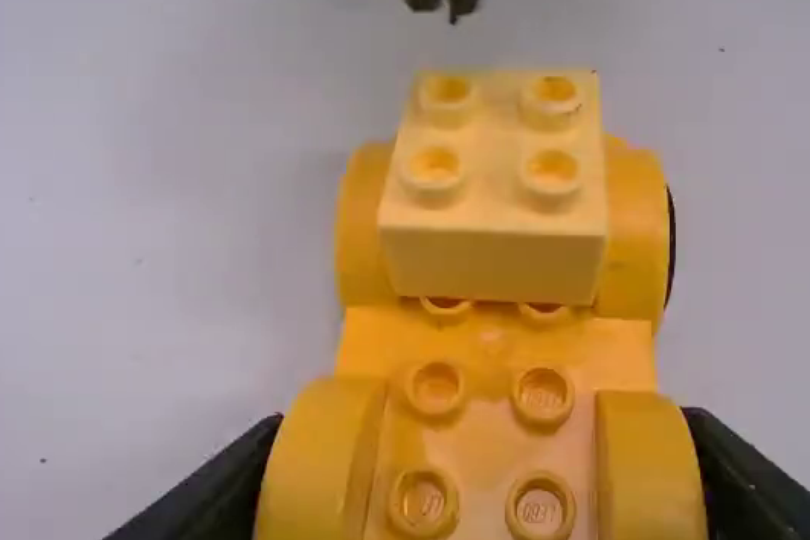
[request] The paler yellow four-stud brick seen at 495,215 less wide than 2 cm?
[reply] no
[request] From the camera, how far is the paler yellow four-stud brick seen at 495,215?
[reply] about 8.5 cm
